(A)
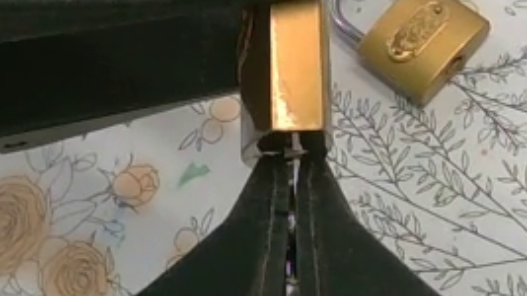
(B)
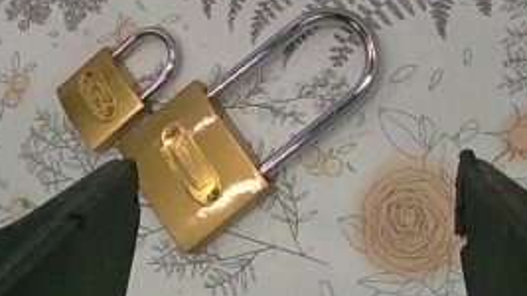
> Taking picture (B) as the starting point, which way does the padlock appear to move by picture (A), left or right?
Right
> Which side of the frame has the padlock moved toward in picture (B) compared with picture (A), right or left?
Left
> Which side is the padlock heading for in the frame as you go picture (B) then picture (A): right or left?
Right
